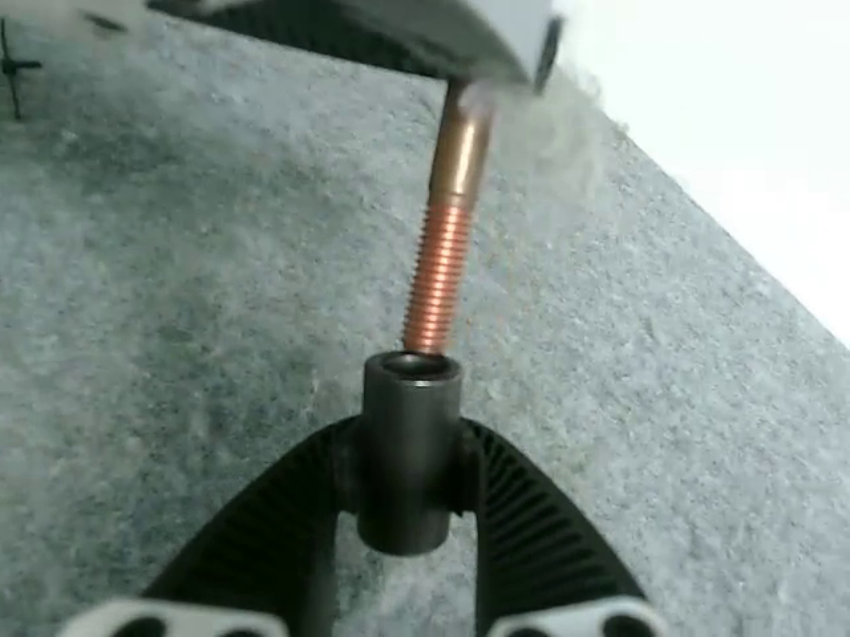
<question>how long is the thing, the copper bolt
Tell me briefly.</question>
<answer>Around 2 inches, longest side.</answer>
<question>Can you tell how far the copper bolt is from the camera? Tell me briefly.</question>
<answer>Approximately 4 inches.</answer>
